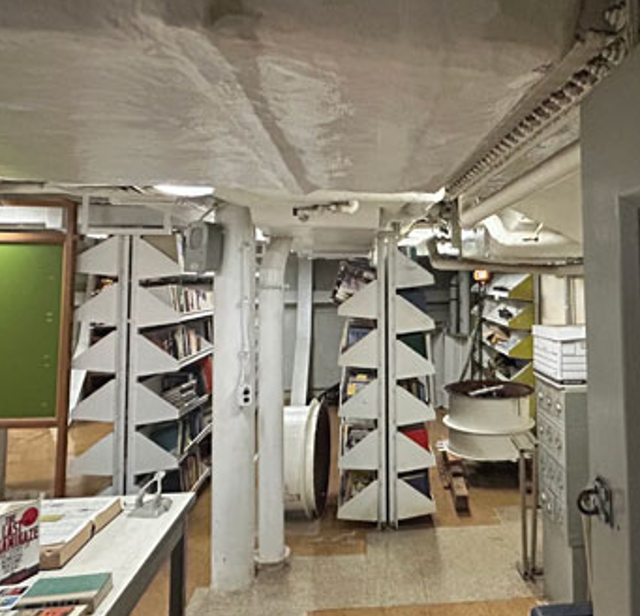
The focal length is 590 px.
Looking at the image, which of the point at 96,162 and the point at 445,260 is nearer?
the point at 96,162

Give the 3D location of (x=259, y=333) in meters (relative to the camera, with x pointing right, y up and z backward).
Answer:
(-0.41, -0.15, -3.97)

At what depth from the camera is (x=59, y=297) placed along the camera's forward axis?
3.87 m

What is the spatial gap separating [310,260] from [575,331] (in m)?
6.59

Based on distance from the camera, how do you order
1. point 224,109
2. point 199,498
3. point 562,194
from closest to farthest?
point 224,109, point 562,194, point 199,498

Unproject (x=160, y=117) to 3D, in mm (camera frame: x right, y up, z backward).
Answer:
(-321, 384, -1137)

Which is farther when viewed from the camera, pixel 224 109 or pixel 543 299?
pixel 543 299

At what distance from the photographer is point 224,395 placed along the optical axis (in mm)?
3648

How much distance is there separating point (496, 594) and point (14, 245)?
365 centimetres

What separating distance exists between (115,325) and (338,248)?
128 inches

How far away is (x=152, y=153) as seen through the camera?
1460mm

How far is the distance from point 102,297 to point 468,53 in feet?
13.8

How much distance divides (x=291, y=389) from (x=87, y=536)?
7.40 meters

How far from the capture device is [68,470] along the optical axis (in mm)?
4604

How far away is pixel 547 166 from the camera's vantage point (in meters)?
1.93

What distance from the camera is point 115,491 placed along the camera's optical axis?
460 cm

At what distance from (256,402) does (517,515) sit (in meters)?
2.36

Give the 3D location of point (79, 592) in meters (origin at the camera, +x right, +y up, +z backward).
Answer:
(-0.73, -0.84, -1.86)

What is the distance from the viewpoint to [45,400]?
386 cm

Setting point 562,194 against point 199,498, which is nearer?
point 562,194

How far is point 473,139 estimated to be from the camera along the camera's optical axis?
1.32 meters

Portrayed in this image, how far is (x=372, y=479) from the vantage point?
4785 mm

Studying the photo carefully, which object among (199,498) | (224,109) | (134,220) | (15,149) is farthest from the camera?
(199,498)
